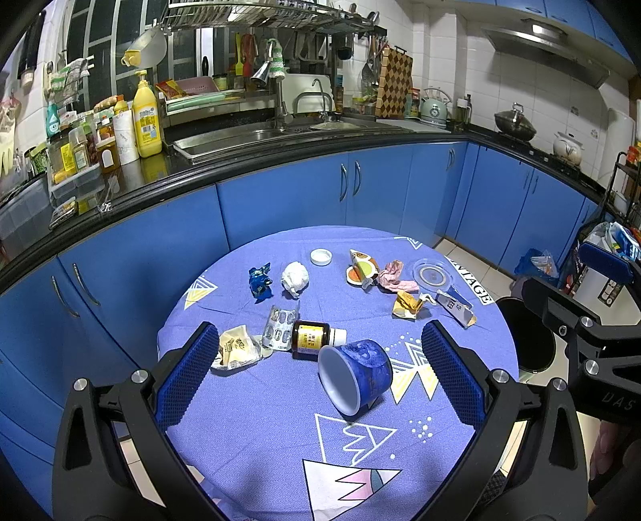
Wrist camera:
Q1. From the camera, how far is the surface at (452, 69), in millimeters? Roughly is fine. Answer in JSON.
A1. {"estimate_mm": 1195}

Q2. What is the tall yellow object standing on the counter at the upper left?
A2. A bottle of dish soap

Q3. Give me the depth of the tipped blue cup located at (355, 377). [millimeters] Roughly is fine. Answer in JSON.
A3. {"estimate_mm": 215}

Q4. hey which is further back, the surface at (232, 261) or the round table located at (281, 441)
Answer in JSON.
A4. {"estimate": "surface at (232, 261)"}

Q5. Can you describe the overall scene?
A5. A robot gripper with two blue-padded jaws is over a table in a kitchen. The table has a purple-blue patterned cloth with a mug, a small brown bottle, crumpled wrappers and other litter on it. Behind it, cabinets and a dark counter curve around the room, with a sink, bottles and cookware.

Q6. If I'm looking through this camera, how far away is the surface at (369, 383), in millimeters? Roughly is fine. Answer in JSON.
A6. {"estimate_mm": 220}

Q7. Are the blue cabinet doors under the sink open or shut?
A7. The blue cabinet doors under the sink are shut.

